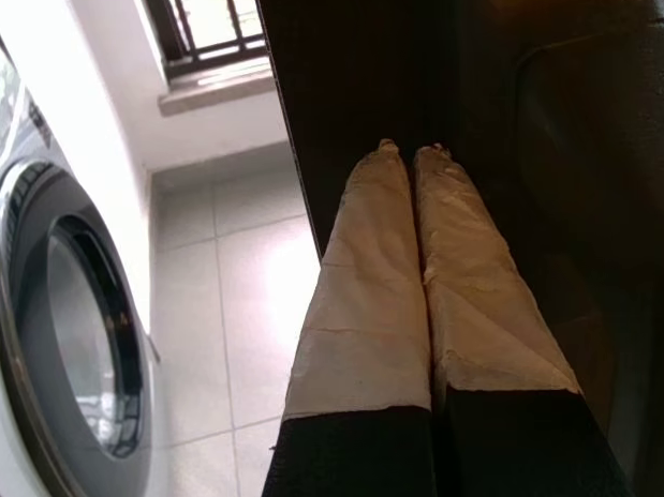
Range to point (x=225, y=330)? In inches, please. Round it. About 58 inches from the camera.
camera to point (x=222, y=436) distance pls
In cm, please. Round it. Roughly 130 centimeters from the viewpoint.
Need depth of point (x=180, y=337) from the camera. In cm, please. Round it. I'd estimate 149 centimeters.
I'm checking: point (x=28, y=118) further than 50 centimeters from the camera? Yes
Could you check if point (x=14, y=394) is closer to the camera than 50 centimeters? No
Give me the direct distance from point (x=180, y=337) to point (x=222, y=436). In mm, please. My estimate is 272 millimeters.
